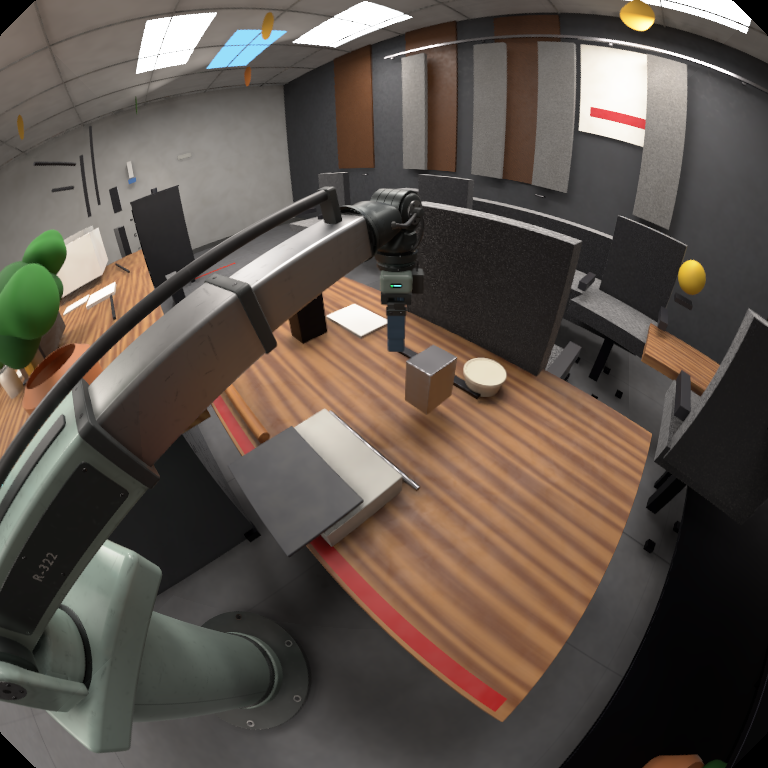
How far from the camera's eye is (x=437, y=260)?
2.697 ft

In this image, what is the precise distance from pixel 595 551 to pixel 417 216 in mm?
625

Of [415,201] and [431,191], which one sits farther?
[431,191]

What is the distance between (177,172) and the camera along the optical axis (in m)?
3.704

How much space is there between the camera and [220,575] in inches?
39.12

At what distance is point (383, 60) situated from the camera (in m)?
2.514

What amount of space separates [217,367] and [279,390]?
0.494m

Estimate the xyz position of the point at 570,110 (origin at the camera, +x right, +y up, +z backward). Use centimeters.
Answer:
(160.7, 235.7, -160.1)

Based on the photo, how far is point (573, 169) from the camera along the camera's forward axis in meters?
2.035

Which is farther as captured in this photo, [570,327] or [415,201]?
[570,327]

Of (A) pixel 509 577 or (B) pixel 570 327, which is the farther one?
(B) pixel 570 327

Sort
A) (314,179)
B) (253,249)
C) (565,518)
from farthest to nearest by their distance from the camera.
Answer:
(314,179) → (253,249) → (565,518)

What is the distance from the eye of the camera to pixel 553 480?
0.526m

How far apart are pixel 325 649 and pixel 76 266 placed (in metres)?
2.974

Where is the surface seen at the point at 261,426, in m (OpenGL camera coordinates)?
(-0.257, -0.089, -0.617)

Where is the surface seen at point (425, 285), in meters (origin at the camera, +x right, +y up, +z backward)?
(0.125, 0.297, -0.904)

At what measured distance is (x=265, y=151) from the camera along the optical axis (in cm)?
458.2

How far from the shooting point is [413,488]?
528 millimetres

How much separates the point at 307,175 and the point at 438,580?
6328 millimetres

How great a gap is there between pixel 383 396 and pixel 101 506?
597 mm

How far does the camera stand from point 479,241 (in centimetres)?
69.3

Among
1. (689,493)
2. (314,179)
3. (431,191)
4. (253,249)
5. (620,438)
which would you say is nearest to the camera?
(620,438)

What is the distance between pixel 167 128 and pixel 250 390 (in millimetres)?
5934
